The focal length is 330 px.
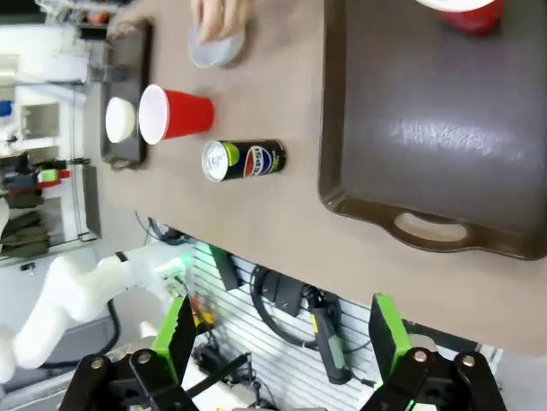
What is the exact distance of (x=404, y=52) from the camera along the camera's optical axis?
12.57 inches

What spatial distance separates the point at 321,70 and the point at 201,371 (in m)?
0.95

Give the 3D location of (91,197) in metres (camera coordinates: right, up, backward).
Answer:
(-2.557, 0.116, -4.078)

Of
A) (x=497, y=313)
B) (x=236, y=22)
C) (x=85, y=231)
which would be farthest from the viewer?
(x=85, y=231)

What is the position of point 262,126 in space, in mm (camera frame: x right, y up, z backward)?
(-17, 119, -486)

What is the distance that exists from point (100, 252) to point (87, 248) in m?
0.29

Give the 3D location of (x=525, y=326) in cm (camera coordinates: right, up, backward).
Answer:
(28.6, -13.6, -27.3)

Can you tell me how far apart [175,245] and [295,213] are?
0.60 meters

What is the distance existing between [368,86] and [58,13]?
3.57 m

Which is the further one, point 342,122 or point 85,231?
point 85,231

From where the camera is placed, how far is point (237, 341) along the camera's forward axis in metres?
0.88

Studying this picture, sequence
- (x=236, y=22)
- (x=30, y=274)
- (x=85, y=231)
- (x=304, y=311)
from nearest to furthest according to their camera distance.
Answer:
(x=236, y=22) → (x=304, y=311) → (x=30, y=274) → (x=85, y=231)

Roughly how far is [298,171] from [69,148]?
178.38 inches

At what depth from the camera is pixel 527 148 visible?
0.25 metres

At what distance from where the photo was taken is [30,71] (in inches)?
125.24

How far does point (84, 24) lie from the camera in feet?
8.82

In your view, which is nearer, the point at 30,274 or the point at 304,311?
the point at 304,311

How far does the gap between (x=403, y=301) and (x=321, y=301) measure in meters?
0.26

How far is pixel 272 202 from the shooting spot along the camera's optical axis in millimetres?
498

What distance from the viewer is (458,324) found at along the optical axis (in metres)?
0.33

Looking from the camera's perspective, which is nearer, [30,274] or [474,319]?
[474,319]

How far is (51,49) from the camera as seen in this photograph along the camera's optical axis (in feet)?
10.93

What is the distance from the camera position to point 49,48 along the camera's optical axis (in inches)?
130.15
